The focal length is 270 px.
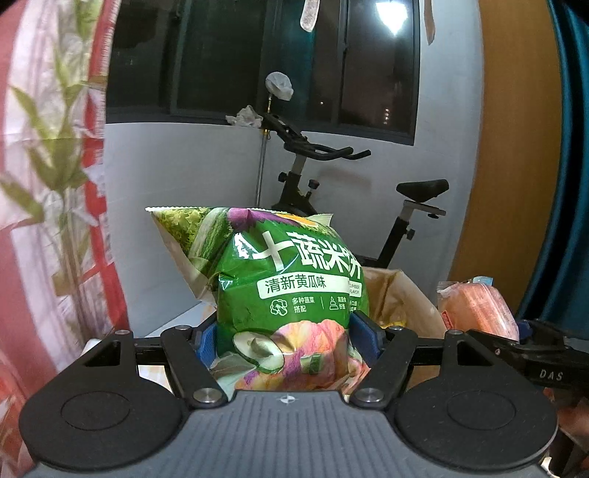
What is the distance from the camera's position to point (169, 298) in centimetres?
127.9

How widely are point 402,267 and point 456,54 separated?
1.25 metres

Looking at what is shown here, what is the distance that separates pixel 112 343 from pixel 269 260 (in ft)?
0.24

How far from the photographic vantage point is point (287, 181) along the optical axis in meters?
1.37

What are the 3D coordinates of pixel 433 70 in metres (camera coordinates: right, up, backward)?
(0.768, 0.948, -1.070)

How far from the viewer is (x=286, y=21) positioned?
1.50 meters

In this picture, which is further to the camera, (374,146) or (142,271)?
(374,146)

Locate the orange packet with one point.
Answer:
[475, 309]

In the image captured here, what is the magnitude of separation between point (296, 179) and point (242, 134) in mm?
463

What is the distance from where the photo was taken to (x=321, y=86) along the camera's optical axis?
1.55 meters

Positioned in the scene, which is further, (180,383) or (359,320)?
(359,320)

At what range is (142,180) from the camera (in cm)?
98.9

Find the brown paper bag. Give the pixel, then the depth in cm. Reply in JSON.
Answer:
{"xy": [401, 298], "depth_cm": 40.0}

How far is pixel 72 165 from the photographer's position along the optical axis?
0.43 meters

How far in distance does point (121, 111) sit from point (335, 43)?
1337mm

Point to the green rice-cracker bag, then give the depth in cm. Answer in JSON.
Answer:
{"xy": [284, 294], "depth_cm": 11.5}

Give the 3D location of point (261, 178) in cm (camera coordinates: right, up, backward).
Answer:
(-17.3, 45.4, -172.4)

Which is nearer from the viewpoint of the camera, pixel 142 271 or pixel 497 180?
pixel 497 180

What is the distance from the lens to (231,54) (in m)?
1.36

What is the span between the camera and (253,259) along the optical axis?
0.12 metres
